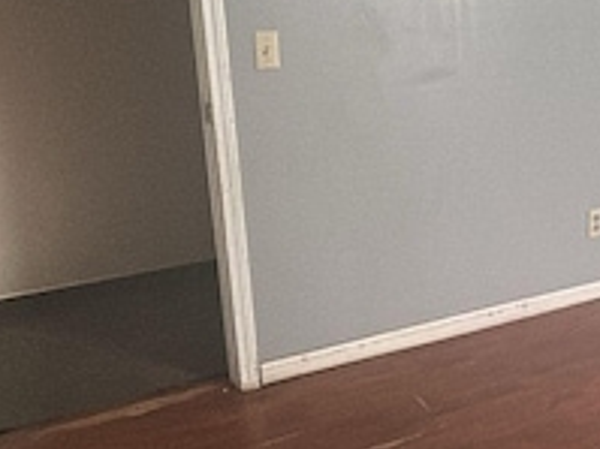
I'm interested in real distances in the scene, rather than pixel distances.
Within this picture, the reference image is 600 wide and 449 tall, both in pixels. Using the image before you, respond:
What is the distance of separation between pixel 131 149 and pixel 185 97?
1.00 feet

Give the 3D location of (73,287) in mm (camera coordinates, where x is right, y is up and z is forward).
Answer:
(-862, -243, 3695)

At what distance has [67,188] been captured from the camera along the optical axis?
363 cm

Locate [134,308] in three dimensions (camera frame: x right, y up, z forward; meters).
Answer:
(-0.58, -0.31, 3.41)

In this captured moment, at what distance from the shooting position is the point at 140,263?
3790 mm

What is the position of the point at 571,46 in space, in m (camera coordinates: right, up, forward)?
(0.95, 0.63, 2.63)

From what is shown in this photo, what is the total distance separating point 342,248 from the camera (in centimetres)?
264

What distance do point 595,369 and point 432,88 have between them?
107 cm

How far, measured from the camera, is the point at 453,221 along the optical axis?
272 cm

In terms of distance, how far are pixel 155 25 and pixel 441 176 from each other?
1.50 meters

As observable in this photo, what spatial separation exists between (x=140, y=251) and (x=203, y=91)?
1523 millimetres

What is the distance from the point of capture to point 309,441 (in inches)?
93.3

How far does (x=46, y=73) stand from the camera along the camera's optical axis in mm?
3479

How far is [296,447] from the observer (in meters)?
2.35

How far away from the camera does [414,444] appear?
228cm

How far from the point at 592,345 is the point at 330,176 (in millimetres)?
1087

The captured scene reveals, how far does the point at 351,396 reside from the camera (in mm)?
2564

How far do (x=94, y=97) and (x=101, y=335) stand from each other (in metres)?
0.99
